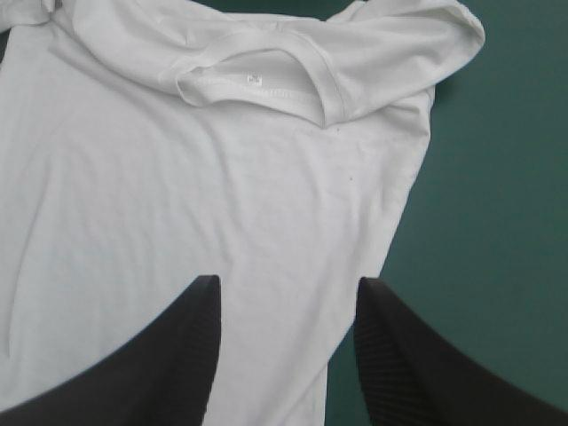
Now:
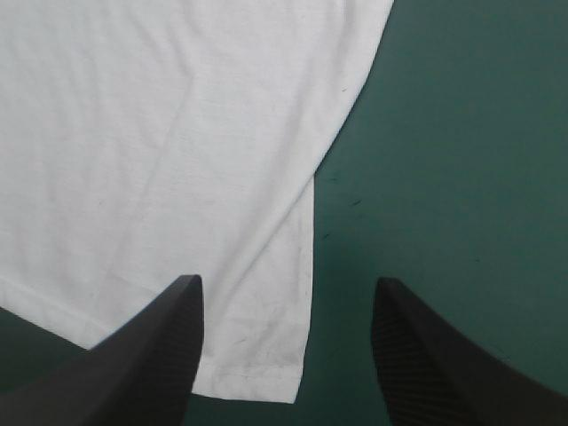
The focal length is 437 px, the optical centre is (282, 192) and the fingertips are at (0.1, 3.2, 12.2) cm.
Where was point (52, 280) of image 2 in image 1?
out of view
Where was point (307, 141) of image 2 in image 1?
[323, 332]
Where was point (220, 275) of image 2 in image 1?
out of view
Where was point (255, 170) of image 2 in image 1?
[278, 353]
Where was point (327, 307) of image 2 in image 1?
out of view
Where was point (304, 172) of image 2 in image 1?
[320, 360]
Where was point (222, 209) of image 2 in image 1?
[247, 385]
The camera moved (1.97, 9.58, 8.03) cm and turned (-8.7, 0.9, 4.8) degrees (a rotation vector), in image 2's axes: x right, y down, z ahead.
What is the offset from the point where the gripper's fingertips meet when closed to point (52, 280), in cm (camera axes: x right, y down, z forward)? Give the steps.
Same point in image 1: out of view, so can't triangulate
Estimated depth ≈ 31.9 cm
Right of the camera ≈ -16.6 cm
Down from the camera ≈ 6.3 cm
Offset = (right, down, depth) - fingertips = (-16.6, 6.3, 31.9) - (0.1, 3.2, 12.2) = (-16.7, 3.1, 19.7) cm
Is that point where the fingertips would close? no
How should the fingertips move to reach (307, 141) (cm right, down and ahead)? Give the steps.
Same point in image 1: (323, 332)
Lens distortion: small
Corrected for the turn = (323, 332) rotated by (8.7, -0.9, -4.8) degrees = (323, 258)
Parallax in y = 258 - 141 = 117 px
Pixels from centre = 258 - 192 = 66 px
Depth = (focal length × move down - pixels from centre × move ahead) / parallax = (437 × 9.58 - 66 × 8.03) / 117 = (4186.46 - 529.98) / 117 = 3656.48 / 117 = 31.3 cm
Right of the camera = (x - centre x) × depth / focal length = (307 - 282) × 31.3 / 437 = 1.8 cm
Down from the camera = (y - centre y) × depth / focal length = (141 - 192) × 31.3 / 437 = -3.7 cm
Offset = (right, down, depth) - fingertips = (1.8, -3.7, 31.3) - (0.1, 3.2, 12.2) = (1.7, -6.9, 19.1) cm
Is that point where the fingertips would close? no
